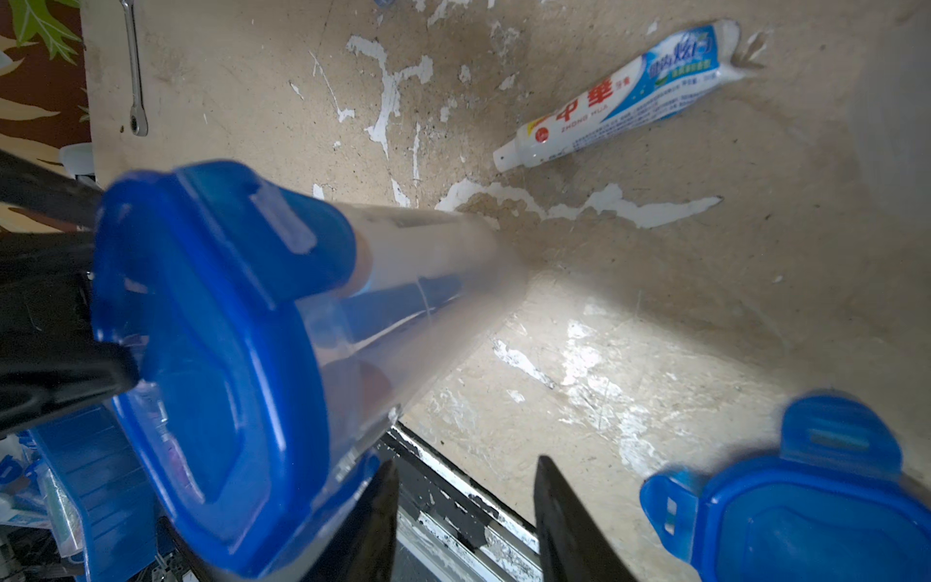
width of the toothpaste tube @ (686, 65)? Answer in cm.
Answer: 2.3cm.
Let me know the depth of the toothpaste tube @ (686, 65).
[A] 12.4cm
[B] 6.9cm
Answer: A
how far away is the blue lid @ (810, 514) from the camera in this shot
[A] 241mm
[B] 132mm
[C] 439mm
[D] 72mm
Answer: B
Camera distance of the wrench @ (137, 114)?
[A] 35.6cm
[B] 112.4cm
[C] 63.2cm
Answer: A
